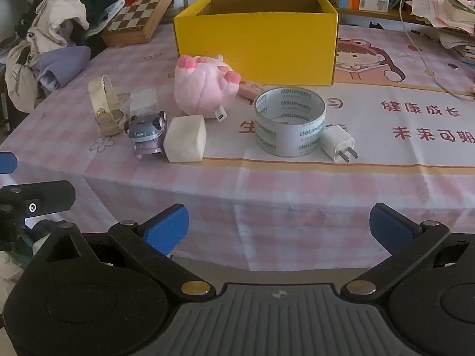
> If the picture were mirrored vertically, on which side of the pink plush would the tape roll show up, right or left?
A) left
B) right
B
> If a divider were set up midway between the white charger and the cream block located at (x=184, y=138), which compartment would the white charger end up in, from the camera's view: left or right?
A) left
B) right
B
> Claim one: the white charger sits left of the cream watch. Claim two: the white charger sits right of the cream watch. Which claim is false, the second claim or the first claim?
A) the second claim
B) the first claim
B
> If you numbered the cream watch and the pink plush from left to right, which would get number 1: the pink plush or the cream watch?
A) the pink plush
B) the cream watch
B
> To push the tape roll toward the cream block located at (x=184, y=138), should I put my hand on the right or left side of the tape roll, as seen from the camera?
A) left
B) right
B
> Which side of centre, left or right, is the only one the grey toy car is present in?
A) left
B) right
A
